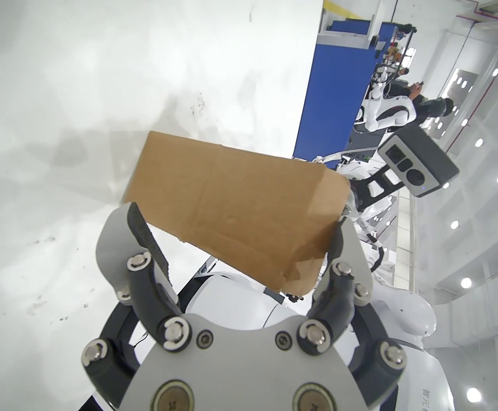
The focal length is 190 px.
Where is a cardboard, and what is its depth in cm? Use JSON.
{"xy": [265, 214], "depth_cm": 11.8}
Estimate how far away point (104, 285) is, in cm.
19.3
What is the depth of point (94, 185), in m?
0.149
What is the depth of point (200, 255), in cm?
35.6
